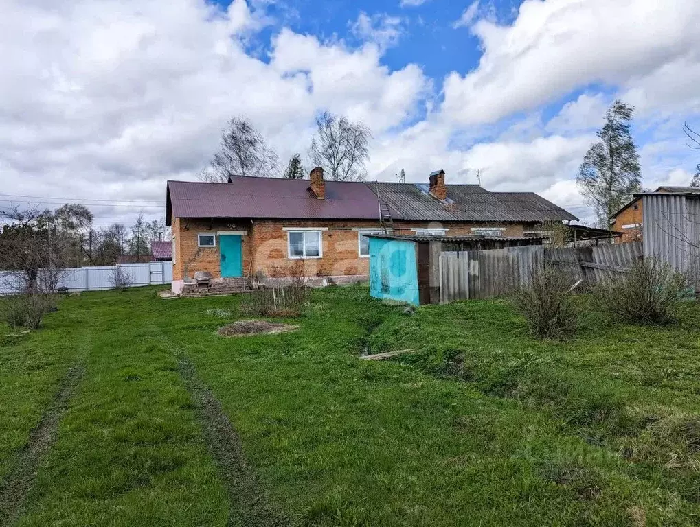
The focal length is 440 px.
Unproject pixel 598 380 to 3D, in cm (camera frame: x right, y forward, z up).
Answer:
(302, 537, -142)

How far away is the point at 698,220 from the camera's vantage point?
10734mm

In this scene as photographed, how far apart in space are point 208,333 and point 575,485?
8992 millimetres

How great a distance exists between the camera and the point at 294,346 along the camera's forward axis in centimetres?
875

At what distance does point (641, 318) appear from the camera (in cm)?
833

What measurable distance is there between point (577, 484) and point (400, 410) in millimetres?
2092

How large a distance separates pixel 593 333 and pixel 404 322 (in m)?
3.89

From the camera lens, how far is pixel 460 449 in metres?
4.00

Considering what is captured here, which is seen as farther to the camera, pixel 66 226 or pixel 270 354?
pixel 66 226

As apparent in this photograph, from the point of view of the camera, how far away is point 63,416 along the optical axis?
17.7 feet

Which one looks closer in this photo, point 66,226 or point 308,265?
point 308,265

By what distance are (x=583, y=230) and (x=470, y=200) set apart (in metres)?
8.76

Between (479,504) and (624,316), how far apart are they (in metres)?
6.95

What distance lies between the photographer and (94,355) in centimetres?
895

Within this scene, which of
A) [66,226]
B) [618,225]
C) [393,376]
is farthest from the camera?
[66,226]

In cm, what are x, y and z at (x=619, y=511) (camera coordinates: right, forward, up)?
(177, 289, -163)

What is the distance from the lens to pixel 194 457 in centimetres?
413

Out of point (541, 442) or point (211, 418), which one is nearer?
point (541, 442)

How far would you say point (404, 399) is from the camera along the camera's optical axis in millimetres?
5402

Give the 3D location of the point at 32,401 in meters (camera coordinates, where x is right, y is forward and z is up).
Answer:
(-4.26, 5.93, -1.86)

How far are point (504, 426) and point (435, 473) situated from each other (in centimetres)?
114

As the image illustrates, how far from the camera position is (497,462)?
3.69m

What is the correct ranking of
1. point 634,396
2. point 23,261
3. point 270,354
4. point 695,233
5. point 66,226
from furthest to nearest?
point 66,226 → point 23,261 → point 695,233 → point 270,354 → point 634,396
